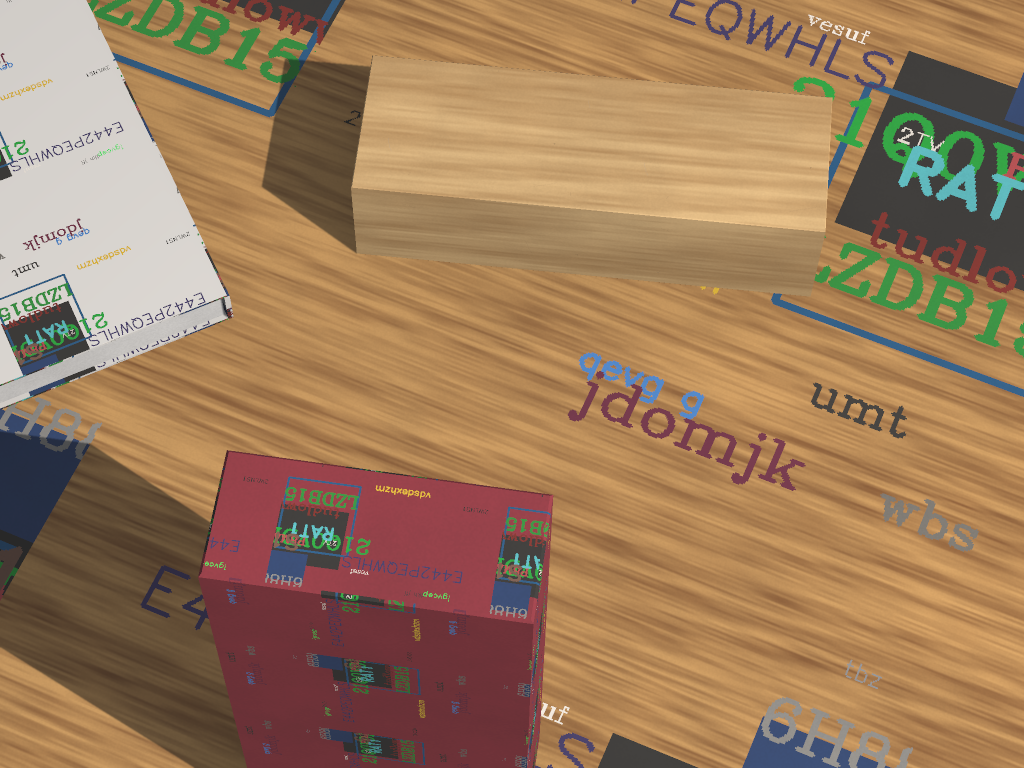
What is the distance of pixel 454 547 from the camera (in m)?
0.639

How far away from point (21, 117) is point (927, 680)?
1.269 feet

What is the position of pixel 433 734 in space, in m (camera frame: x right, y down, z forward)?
(-0.023, 0.102, 0.714)

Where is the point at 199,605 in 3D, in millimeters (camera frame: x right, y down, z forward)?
(-106, 75, 834)

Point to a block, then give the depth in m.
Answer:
[592, 175], 0.863 m

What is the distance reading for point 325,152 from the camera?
3.021 feet

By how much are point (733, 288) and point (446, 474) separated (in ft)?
0.421

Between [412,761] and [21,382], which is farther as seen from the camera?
[21,382]

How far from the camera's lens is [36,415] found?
0.867 meters

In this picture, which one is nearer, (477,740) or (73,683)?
(477,740)

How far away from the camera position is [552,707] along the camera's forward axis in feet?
2.682

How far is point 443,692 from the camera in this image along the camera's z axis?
0.683 metres

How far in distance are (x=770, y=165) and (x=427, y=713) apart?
265 millimetres

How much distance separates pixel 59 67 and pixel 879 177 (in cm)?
31.0

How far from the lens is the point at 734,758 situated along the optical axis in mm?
810

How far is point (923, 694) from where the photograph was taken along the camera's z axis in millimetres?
821

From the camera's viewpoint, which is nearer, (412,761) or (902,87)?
(412,761)

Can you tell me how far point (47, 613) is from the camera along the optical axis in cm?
83.2
